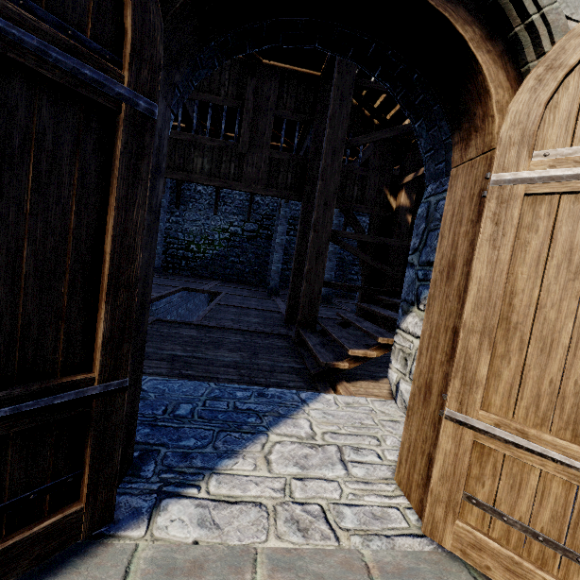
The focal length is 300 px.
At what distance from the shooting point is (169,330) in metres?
5.29

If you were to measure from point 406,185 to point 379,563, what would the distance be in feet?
23.9

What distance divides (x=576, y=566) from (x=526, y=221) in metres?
1.41

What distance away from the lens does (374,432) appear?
2.72m

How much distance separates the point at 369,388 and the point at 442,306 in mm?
2422

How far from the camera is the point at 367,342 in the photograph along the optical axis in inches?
258

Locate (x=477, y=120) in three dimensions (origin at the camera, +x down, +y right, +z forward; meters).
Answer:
(-0.91, 1.01, 1.63)

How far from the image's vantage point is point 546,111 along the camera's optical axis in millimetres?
1326

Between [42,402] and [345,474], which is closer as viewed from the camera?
[42,402]

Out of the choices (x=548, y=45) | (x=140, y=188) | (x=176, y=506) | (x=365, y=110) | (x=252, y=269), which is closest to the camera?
(x=140, y=188)

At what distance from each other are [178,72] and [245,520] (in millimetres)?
2384

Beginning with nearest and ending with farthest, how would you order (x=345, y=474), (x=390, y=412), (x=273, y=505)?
(x=273, y=505), (x=345, y=474), (x=390, y=412)

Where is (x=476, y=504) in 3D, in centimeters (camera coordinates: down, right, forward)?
(102, 88, 142)

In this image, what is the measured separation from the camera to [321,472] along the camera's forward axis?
206cm

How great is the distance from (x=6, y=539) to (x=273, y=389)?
7.93 ft

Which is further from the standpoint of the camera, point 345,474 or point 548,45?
point 345,474

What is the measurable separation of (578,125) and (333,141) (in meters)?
4.44

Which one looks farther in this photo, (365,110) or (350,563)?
(365,110)

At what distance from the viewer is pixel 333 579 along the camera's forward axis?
1340 millimetres

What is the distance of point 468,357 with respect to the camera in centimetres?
145

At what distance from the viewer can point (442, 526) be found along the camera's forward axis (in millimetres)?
1492

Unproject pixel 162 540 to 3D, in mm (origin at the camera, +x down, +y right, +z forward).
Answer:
(1177, -602, 1413)

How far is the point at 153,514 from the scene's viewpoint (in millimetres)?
1547
